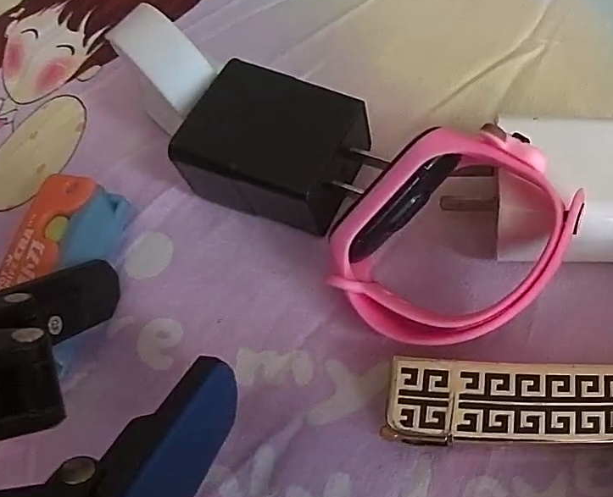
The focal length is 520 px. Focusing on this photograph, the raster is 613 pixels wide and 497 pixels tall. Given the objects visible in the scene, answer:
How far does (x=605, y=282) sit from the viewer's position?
130 millimetres

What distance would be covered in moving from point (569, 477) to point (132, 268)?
0.14 meters

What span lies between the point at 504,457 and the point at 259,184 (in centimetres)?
9.8

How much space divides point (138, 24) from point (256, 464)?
0.14 meters

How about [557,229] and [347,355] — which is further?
[347,355]

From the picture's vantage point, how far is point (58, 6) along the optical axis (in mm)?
272

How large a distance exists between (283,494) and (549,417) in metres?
0.07

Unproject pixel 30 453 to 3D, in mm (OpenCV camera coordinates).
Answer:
(-94, 66, 144)

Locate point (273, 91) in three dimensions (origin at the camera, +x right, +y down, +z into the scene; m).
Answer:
(-0.011, -0.048, 0.157)

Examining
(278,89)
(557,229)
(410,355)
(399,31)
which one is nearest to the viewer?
(557,229)

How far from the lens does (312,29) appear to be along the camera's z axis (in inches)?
8.15

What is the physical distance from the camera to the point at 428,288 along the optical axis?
5.64 inches

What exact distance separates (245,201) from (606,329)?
113mm

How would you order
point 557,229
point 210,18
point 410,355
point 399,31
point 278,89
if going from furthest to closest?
1. point 210,18
2. point 399,31
3. point 278,89
4. point 410,355
5. point 557,229

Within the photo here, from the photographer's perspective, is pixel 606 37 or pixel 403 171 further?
pixel 606 37

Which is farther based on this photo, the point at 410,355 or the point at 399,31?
the point at 399,31

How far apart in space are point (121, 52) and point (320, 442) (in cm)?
13.9

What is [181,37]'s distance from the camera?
0.16m

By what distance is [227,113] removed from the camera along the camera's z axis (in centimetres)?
15.6

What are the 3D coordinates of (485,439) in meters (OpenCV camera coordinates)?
(0.039, 0.044, 0.108)

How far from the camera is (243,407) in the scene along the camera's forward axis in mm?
139

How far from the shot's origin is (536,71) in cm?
17.1

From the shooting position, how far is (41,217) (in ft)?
0.54
